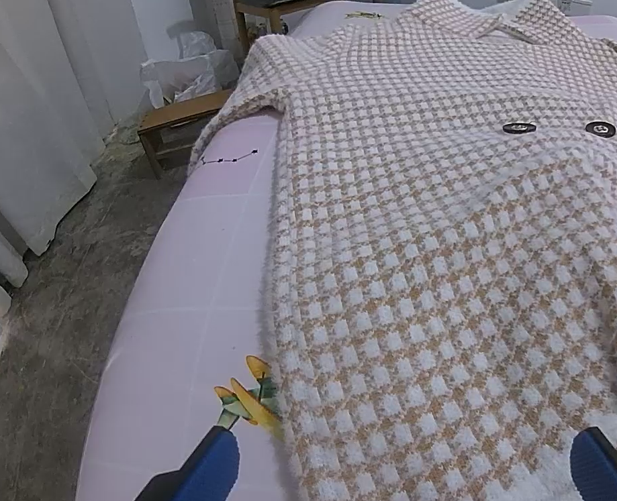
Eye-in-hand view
between the spot at pixel (152, 407) and the spot at pixel (201, 110) which is further from camera spot at pixel (201, 110)
between the spot at pixel (112, 477) and the spot at pixel (80, 117) which is further from camera spot at pixel (80, 117)
between the spot at pixel (101, 126) and the spot at pixel (263, 250) which is further from camera spot at pixel (101, 126)
What's the camera depth reading for the spot at pixel (160, 75) in centimeters? Just the number. 136
Can you estimate how far the spot at pixel (152, 407) is from the spot at pixel (263, 250) in centimeters? Just the number. 12
Let me check the distance from the spot at pixel (201, 110) to the spot at pixel (80, 117). Answer in centimeters. Just the number. 59
